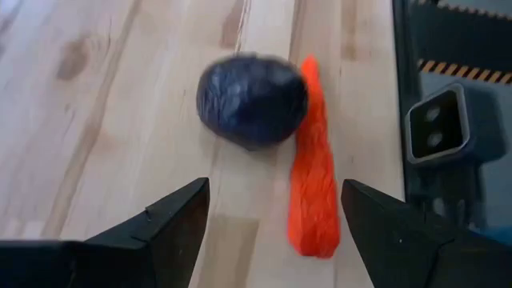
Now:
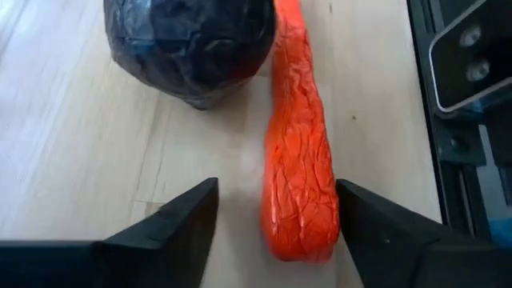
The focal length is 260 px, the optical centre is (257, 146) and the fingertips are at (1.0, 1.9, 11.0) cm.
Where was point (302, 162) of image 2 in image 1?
[319, 194]
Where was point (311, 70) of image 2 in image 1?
[326, 128]
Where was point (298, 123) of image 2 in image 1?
[316, 168]
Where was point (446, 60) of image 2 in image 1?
[417, 126]
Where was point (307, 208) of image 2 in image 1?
[320, 224]
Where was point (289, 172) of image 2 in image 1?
[310, 200]
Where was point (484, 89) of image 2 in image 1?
[438, 151]
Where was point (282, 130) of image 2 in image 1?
[306, 172]
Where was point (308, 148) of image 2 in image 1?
[323, 186]
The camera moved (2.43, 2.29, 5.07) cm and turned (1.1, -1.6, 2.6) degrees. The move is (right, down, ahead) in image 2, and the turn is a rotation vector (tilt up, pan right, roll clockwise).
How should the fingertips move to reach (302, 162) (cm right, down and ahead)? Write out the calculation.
Same point in image 1: (319, 194)
Lens distortion: small
Without the rotation = (319, 194) rotated by (-1.1, 1.6, -2.6) degrees = (329, 196)
Parallax in y = 196 − 162 = 34 px
Pixels from centre = 196 − 146 = 50 px
Depth = (focal length × move down − pixels from centre × move ahead) ÷ parallax = (260 × 2.29 − 50 × 5.07) ÷ 34 = (595.4 − 253.5) ÷ 34 = 341.9 ÷ 34 = 10.1 cm
Right of the camera = (x − centre x) × depth ÷ focal length = (302 − 257) × 10.1 ÷ 260 = 1.7 cm
Down from the camera = (y − centre y) × depth ÷ focal length = (162 − 146) × 10.1 ÷ 260 = 0.6 cm
Offset = (right, down, depth) − fingertips = (1.7, 0.6, 10.1) − (1.0, 1.9, 11.0) = (0.7, -1.3, -0.9) cm
Would the fingertips close on that exact spot? maybe
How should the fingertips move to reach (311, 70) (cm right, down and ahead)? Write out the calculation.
Same point in image 1: (326, 128)
Lens distortion: small
Without the rotation = (326, 128) rotated by (-1.1, 1.6, -2.6) degrees = (333, 130)
Parallax in y = 130 − 70 = 60 px
Pixels from centre = 130 − 146 = -16 px
Depth = (focal length × move down − pixels from centre × move ahead) ÷ parallax = (260 × 2.29 − (-16) × 5.07) ÷ 60 = (595.4 − (-81.12)) ÷ 60 = 676.52 ÷ 60 = 11.3 cm
Right of the camera = (x − centre x) × depth ÷ focal length = (311 − 257) × 11.3 ÷ 260 = 2.3 cm
Down from the camera = (y − centre y) × depth ÷ focal length = (70 − 146) × 11.3 ÷ 260 = -3.3 cm
Offset = (right, down, depth) − fingertips = (2.3, -3.3, 11.3) − (1.0, 1.9, 11.0) = (1.3, -5.2, 0.3) cm
Would the fingertips close on that exact spot? no
